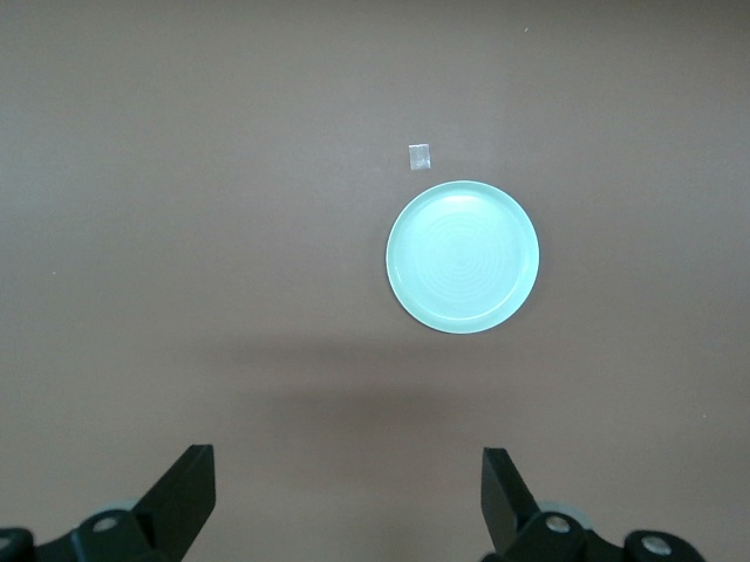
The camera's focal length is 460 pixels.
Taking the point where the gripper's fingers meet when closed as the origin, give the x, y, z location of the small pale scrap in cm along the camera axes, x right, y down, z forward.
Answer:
(5.7, -22.5, 38.3)
